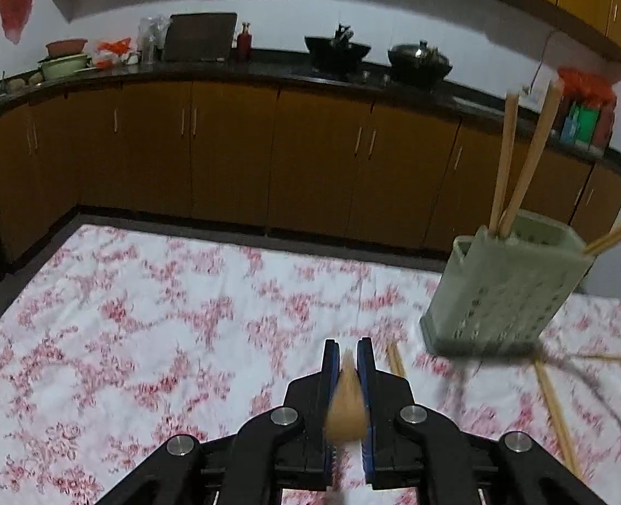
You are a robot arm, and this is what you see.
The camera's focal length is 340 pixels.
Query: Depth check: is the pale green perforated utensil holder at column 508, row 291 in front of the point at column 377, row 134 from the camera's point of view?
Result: yep
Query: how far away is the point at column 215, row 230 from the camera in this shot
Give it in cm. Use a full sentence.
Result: The point at column 215, row 230 is at a depth of 163.2cm.
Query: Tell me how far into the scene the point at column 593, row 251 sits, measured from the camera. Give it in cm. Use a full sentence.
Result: From where the picture was taken, the point at column 593, row 251 is about 22.6cm away.
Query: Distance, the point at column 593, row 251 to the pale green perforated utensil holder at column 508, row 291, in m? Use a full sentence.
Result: Taking depth into account, the point at column 593, row 251 and the pale green perforated utensil holder at column 508, row 291 are 0.095m apart.
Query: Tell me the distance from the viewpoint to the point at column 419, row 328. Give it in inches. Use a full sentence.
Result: The point at column 419, row 328 lies at roughly 13.4in from the camera.
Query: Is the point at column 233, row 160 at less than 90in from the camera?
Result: yep
